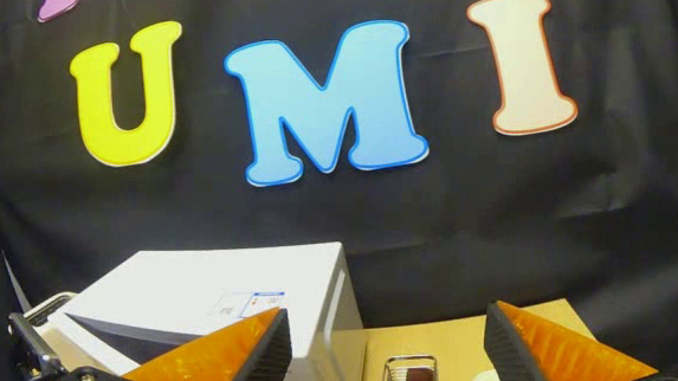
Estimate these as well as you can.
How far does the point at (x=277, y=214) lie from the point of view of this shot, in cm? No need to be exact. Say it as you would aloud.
seventy centimetres
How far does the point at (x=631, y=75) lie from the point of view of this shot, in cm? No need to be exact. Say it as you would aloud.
fifty-four centimetres
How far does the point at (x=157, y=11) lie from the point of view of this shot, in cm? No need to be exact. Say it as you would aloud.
sixty-four centimetres
